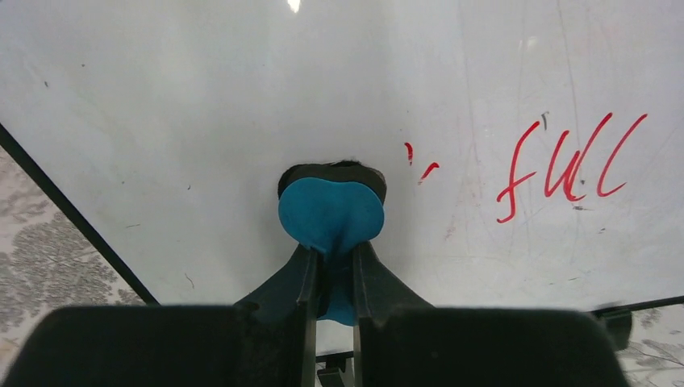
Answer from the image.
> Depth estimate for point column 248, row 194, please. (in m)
About 0.145 m.
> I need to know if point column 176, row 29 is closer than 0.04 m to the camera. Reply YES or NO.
NO.
